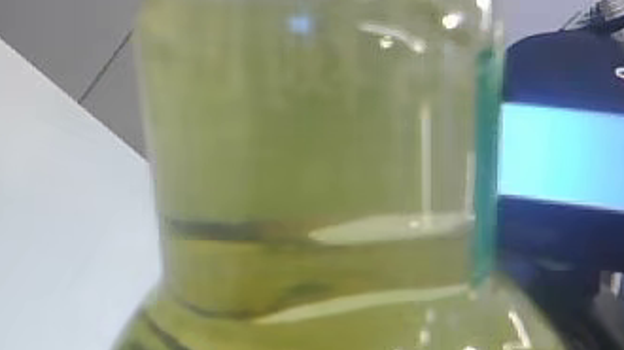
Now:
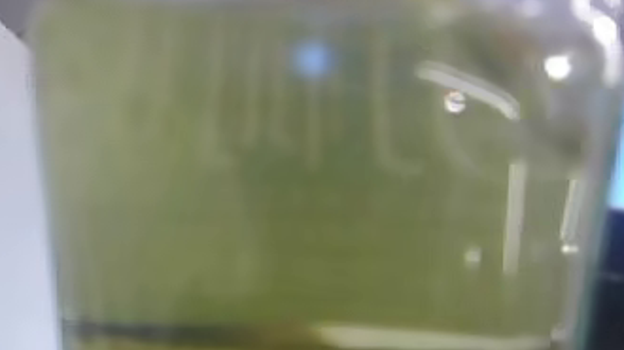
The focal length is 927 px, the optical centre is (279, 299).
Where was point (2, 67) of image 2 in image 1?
[43, 116]
